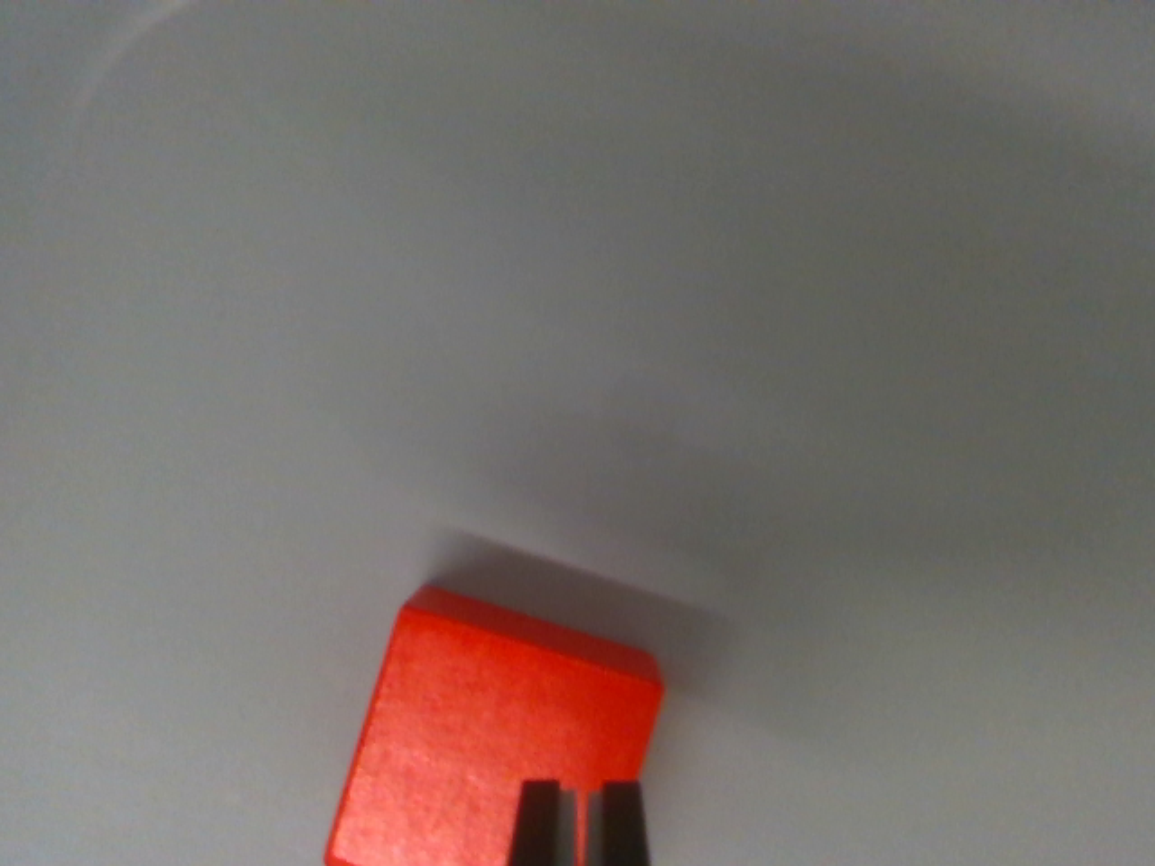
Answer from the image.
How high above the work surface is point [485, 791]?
0.022m
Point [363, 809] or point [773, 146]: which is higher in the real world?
Point [363, 809]
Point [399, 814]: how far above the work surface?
0.022m
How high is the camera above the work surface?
0.195m
